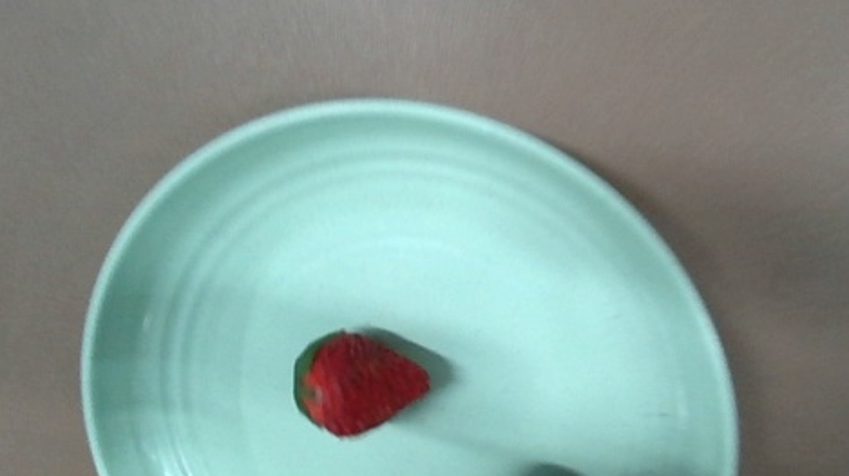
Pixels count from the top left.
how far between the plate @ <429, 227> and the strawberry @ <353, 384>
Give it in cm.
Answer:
5.1
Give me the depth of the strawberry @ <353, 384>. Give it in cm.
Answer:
20.1
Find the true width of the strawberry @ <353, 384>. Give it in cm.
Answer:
3.3
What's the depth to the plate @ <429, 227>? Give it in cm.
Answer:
20.5
